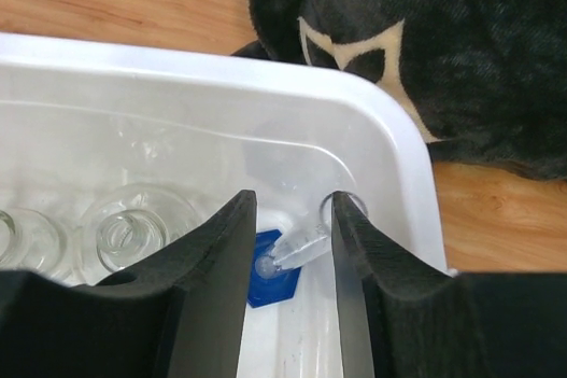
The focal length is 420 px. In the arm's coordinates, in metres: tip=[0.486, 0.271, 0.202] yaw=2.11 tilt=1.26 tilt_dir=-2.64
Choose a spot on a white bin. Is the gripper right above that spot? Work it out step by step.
White bin: pixel (291, 134)
Where the gripper would land: (268, 262)
Offset right in the image ≈ 0.002 m
Offset up in the image ≈ 0.044 m
Image right, in the arm's axes = (cos(yaw), sin(yaw)) = (cos(2.11), sin(2.11)) = (-0.513, 0.858)
Image up, in the arm's axes = (-sin(yaw), cos(yaw)) = (-0.858, -0.513)
Move = offset right × image right + offset up × image up = 0.002 × (-0.513, 0.858) + 0.044 × (-0.858, -0.513) = (-0.039, -0.021) m
Target = tip + move = (0.486, 0.271) + (-0.039, -0.021) = (0.447, 0.250) m
Distance to move = √((-0.039)² + (-0.021)²) = 0.044 m
Lined up (within 0.02 m)? 0.044 ≥ 0.02, so no
